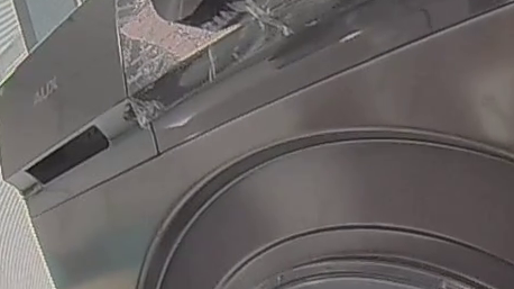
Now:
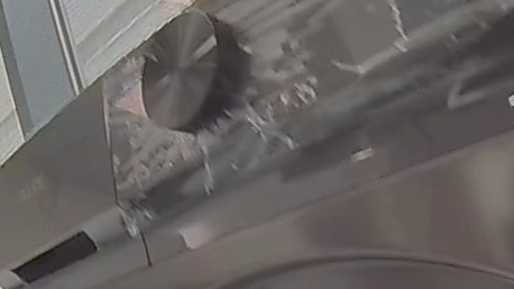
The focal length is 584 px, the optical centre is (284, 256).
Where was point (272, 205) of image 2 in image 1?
[271, 89]
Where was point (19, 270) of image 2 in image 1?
[33, 170]
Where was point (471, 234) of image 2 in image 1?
[450, 110]
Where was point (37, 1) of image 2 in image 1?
out of view
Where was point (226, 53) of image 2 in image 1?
out of view
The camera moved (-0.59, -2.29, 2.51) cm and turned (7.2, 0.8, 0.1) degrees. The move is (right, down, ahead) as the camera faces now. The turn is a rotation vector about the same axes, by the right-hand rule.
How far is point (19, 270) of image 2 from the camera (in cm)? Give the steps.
Match in image 1: (33, 170)
Lens distortion: too large to triangulate
Estimated depth ≈ 42.8 cm
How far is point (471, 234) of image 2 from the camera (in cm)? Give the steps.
Match in image 1: (450, 110)
Lens distortion: too large to triangulate
Estimated depth ≈ 22.0 cm
